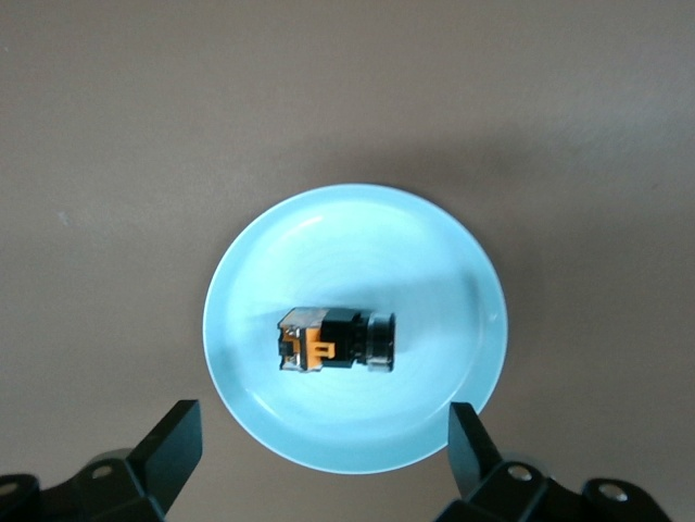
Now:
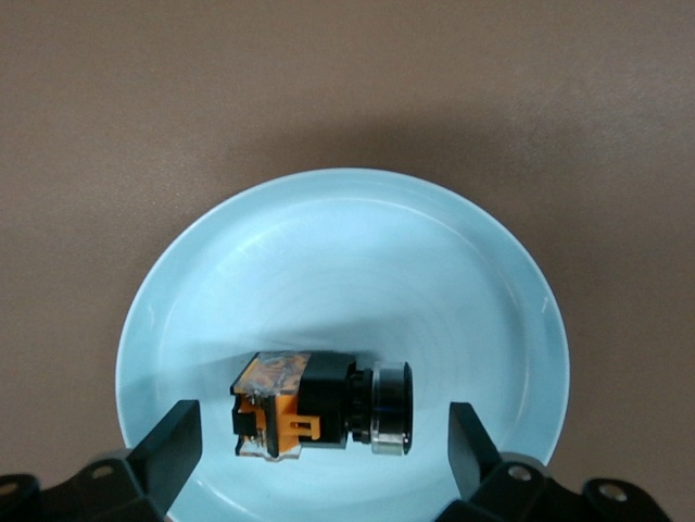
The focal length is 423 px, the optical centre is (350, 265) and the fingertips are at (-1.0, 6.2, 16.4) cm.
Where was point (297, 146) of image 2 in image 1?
[322, 168]
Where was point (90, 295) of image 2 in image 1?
[185, 268]
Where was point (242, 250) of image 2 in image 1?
[285, 238]
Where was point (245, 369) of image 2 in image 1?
[286, 315]
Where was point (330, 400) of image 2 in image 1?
[341, 333]
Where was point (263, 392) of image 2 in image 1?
[298, 327]
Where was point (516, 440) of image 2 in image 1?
[473, 376]
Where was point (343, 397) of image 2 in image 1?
[350, 332]
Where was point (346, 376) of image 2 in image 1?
[352, 320]
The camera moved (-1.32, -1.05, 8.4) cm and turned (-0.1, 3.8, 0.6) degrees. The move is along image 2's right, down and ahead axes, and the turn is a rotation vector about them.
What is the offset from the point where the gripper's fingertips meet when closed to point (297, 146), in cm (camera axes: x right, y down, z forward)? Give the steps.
Same point in image 1: (322, 168)
Lens distortion: small
Corrected for the turn = (322, 168) rotated by (0.1, -3.8, -0.6) degrees = (293, 167)
Parallax in y = 167 - 146 = 21 px
Pixels from centre = 167 - 265 = -98 px
Depth = (focal length * move down - pixels from centre * move ahead) / parallax = (423 * (-1.05) - (-98) * 8.4) / 21 = (-444.15 - (-823.2)) / 21 = 379.05 / 21 = 18.1 cm
Right of the camera = (x - centre x) * depth / focal length = (297 - 350) * 18.1 / 423 = -2.3 cm
Down from the camera = (y - centre y) * depth / focal length = (146 - 265) * 18.1 / 423 = -5.1 cm
Offset = (right, down, depth) - fingertips = (-2.3, -5.1, 18.1) - (-1.0, 6.2, 16.4) = (-1.3, -11.3, 1.7) cm
If I closed now, would that point be between the fingertips? no
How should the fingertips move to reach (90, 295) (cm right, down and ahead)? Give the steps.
Same point in image 1: (185, 268)
Lens distortion: small
Corrected for the turn = (185, 268) rotated by (0.1, -3.8, -0.6) degrees = (152, 269)
Parallax in x = 152 - 90 = 62 px
Pixels from centre = 152 - 350 = -198 px
Depth = (focal length * move right - pixels from centre * move ahead) / parallax = (423 * (-1.32) - (-198) * 8.4) / 62 = (-558.36 - (-1663.2)) / 62 = 1104.84 / 62 = 17.8 cm
Right of the camera = (x - centre x) * depth / focal length = (90 - 350) * 17.8 / 423 = -10.9 cm
Down from the camera = (y - centre y) * depth / focal length = (295 - 265) * 17.8 / 423 = 1.3 cm
Offset = (right, down, depth) - fingertips = (-10.9, 1.3, 17.8) - (-1.0, 6.2, 16.4) = (-9.9, -4.9, 1.4) cm
If I closed now, would that point be between the fingertips? no
